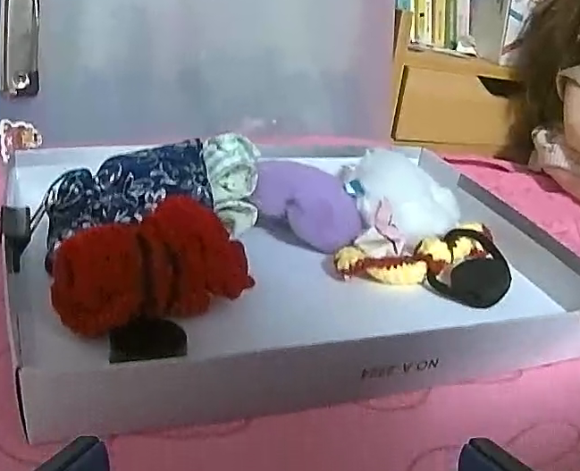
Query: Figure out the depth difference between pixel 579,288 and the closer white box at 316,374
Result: The depth of pixel 579,288 exceeds that of the white box at 316,374 by 10.2cm.
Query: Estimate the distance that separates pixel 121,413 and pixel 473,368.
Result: Measured point to point, pixel 121,413 and pixel 473,368 are 15.3cm apart.
